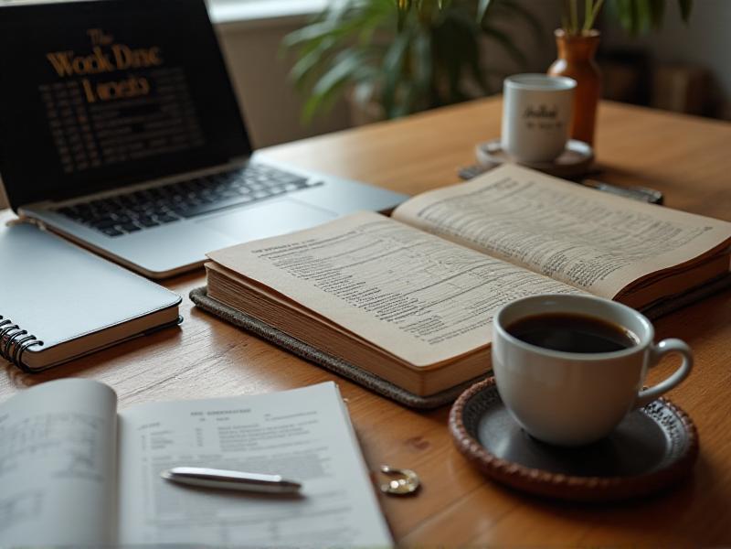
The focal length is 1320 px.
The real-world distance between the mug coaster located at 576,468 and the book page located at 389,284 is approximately 25 cm.
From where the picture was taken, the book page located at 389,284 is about 99 cm away.
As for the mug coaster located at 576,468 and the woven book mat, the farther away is the woven book mat.
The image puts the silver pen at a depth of 78 cm.
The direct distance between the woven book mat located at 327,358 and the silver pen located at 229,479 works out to 18 cm.
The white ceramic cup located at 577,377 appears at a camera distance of 78 cm.
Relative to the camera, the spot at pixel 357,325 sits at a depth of 92 cm.
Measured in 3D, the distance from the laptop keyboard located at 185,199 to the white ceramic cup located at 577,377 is 61 cm.
